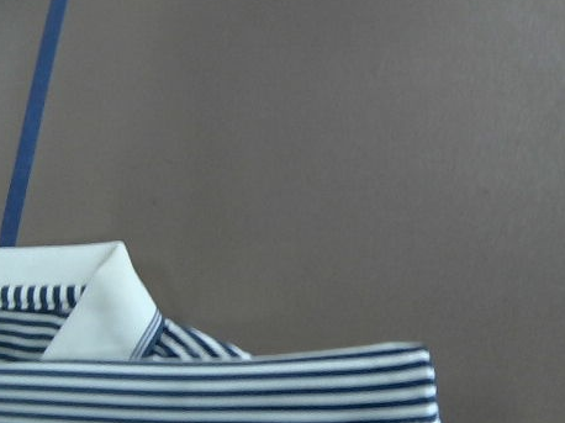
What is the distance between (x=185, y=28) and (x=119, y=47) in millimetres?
36

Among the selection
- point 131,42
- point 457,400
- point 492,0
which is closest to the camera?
point 457,400

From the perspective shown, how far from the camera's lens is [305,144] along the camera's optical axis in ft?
0.884

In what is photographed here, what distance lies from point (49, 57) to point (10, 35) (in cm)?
3.0

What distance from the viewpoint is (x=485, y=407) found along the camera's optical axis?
0.744ft

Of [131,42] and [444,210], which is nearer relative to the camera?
[444,210]

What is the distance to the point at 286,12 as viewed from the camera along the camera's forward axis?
28.9cm

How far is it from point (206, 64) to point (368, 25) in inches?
3.21

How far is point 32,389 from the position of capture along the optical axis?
0.227 meters

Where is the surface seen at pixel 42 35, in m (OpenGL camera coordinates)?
(-0.129, 0.095, -0.311)

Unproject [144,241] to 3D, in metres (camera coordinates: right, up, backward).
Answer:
(-0.065, -0.014, -0.271)

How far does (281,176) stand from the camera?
267mm

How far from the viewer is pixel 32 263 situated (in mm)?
270

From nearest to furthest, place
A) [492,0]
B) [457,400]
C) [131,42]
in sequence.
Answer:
[457,400] → [492,0] → [131,42]

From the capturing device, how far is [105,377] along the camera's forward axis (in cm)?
22.4

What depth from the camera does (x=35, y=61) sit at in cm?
30.7

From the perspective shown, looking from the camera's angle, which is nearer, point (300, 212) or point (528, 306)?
point (528, 306)

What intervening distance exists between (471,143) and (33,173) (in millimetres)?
213

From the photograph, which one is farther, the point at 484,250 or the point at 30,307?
the point at 30,307

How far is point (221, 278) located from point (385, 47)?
0.134 m

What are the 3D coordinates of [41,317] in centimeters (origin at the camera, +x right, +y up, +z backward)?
(-11.2, -4.9, -26.3)

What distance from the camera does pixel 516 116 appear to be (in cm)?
25.6
